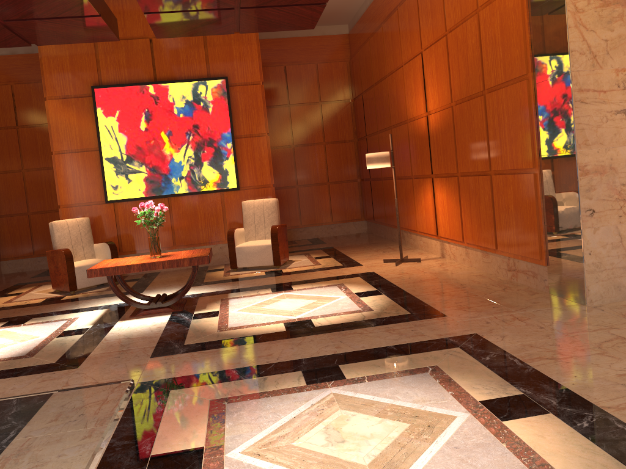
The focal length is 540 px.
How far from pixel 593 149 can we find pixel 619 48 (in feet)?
2.60

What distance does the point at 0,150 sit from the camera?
390 inches

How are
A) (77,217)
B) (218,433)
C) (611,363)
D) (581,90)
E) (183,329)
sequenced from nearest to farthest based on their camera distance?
1. (218,433)
2. (611,363)
3. (581,90)
4. (183,329)
5. (77,217)

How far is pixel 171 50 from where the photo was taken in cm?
817

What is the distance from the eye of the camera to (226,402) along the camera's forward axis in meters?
3.00

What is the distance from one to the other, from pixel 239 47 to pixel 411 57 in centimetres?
268

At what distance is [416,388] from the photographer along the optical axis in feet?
9.63

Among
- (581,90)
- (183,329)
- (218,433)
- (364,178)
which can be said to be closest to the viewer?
(218,433)

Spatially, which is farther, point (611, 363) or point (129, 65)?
point (129, 65)

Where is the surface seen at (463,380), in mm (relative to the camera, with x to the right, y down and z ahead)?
(825, 924, 2978)

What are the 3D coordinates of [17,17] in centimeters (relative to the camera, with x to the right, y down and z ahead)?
(-326, -216, 598)

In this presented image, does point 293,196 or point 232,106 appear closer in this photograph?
point 232,106

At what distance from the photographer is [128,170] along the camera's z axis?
8103 mm

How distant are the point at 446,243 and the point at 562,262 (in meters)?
2.50

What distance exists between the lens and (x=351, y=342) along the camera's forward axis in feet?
12.7

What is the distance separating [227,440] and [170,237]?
6054mm

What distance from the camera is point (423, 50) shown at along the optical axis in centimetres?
689

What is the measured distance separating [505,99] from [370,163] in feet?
6.93

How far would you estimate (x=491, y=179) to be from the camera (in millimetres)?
5441

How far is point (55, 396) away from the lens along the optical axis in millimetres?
1248

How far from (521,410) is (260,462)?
1.24m

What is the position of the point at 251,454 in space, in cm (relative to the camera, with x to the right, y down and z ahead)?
(-27, 107, 239)

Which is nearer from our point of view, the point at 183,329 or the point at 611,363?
the point at 611,363
